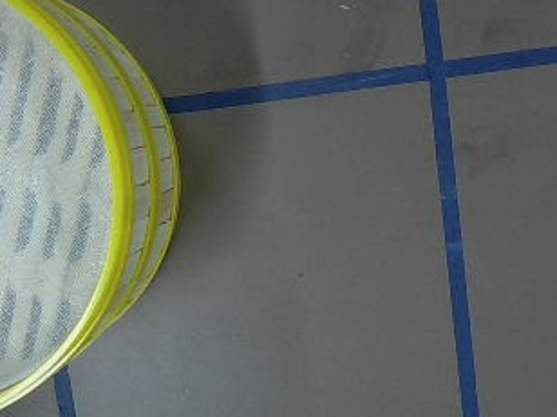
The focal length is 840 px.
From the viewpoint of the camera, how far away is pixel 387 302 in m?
0.50

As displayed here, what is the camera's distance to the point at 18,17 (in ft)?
1.32

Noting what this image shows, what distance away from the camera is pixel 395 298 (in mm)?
498

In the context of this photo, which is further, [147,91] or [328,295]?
[328,295]

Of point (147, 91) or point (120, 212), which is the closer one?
point (120, 212)

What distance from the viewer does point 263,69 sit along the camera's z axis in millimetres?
484

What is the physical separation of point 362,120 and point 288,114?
43mm

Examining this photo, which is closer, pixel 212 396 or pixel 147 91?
pixel 147 91

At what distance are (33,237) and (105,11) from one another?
0.480 feet

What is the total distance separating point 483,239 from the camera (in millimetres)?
490

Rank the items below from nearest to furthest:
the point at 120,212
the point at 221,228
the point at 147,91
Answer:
the point at 120,212
the point at 147,91
the point at 221,228

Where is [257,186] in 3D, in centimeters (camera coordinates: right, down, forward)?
(-1.2, -1.3, 49.4)

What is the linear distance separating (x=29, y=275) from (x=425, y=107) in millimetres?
236

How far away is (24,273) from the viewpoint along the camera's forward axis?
1.376 ft

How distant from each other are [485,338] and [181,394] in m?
0.19

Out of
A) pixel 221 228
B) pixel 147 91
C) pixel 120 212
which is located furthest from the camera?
pixel 221 228

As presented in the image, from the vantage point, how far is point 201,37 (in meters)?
0.48

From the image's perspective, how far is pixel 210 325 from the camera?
19.97 inches

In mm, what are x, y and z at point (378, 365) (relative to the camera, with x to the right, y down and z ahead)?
(61, 95, 504)

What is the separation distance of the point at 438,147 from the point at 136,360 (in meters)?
0.22

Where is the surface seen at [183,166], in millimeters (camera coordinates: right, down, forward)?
(-56, -25, 495)

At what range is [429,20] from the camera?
0.47 m

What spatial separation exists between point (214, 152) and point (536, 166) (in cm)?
18.9
